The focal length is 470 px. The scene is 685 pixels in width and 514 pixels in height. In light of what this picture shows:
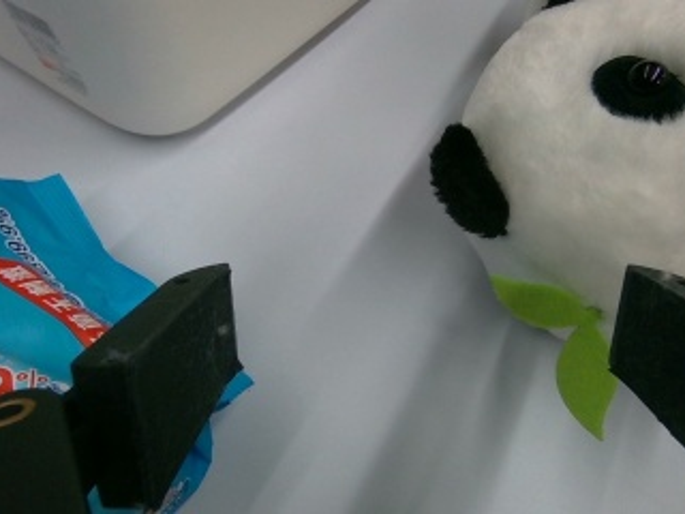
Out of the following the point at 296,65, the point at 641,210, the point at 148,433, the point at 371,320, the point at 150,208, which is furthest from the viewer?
the point at 296,65

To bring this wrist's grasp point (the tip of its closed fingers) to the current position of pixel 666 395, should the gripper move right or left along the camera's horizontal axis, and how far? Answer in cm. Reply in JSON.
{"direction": "right", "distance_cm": 3.8}

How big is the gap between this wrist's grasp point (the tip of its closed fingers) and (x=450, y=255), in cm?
9.9

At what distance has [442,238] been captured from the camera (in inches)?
8.29

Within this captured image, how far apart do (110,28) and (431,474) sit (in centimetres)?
19.2

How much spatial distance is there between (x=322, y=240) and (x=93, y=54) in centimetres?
11.2

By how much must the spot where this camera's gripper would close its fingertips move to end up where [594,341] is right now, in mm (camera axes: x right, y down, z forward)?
(56, 18, 22)

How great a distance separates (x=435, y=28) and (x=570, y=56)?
0.563ft

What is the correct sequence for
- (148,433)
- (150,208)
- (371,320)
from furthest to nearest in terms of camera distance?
(150,208), (371,320), (148,433)

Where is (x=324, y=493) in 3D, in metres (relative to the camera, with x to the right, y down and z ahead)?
(-0.006, 0.081, 0.159)

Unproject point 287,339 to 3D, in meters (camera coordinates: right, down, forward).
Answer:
(-0.021, 0.032, 0.185)

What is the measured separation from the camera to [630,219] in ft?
0.382

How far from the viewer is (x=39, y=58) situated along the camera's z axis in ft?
0.692

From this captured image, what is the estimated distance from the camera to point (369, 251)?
0.676 ft

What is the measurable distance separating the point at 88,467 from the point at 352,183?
17.5cm

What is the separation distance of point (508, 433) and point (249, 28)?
0.202 m

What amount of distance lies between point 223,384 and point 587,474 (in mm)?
143

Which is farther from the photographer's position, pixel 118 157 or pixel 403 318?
pixel 118 157

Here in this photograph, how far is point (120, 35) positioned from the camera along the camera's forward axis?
17.0 centimetres

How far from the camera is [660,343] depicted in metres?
0.078

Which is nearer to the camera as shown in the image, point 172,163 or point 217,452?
point 217,452

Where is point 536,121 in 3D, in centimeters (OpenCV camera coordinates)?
(5.7, -4.0, 13.3)

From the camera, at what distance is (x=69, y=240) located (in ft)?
0.537

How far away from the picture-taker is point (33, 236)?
0.154 m

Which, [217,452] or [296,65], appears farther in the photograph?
[296,65]

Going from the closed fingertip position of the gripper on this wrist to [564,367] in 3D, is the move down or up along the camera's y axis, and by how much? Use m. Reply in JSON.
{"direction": "down", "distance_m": 0.026}

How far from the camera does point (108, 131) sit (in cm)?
23.4
